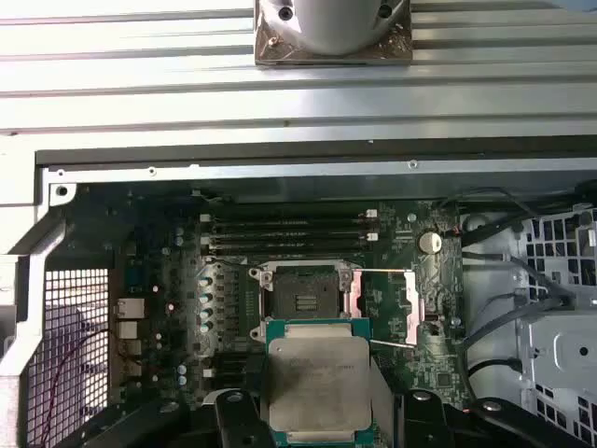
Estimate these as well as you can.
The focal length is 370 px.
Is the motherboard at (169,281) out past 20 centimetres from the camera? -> Yes
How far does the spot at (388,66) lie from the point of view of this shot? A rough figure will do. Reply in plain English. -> The spot at (388,66) has a depth from the camera of 38 centimetres.
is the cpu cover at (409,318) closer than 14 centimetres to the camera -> No
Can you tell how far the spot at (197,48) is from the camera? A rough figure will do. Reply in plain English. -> The spot at (197,48) is at a depth of 38 centimetres.
